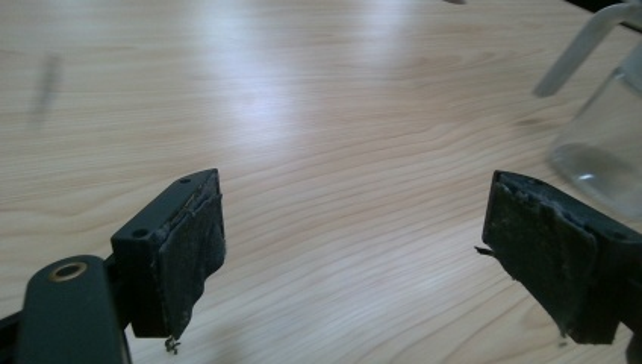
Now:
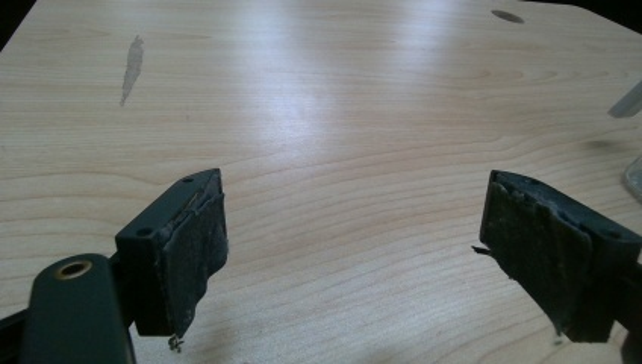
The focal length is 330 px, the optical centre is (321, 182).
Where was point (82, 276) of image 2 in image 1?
on the gripper
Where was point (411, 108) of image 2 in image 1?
[344, 104]
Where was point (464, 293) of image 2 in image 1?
[385, 290]
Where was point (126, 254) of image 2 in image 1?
on the gripper
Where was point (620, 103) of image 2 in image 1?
[542, 84]
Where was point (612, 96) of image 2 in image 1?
[544, 73]
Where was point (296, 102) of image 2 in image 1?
[225, 110]
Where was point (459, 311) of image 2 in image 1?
[379, 309]
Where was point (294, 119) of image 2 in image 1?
[222, 128]
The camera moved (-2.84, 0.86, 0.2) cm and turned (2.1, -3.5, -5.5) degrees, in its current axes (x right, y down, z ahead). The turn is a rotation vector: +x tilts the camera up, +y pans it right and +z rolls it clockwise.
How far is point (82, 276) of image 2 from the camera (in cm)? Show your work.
In image 1: it moves with the camera, so can't triangulate
Depth ≈ 6.2 cm
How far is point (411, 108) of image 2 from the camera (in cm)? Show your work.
In image 1: (344, 104)
Lens distortion: small
With the camera's turn undone = (344, 104) rotated by (-2.1, 3.5, 5.5) degrees = (371, 120)
Shift in x = 371 - 411 = -40 px
Pixels from centre = 371 - 321 = 50 px
Depth = (focal length × move right - pixels from centre × move ahead) / shift = (330 × (-2.84) - 50 × 0.2) / (-40) = (-937.2 - 10) / (-40) = -947.2 / (-40) = 23.7 cm
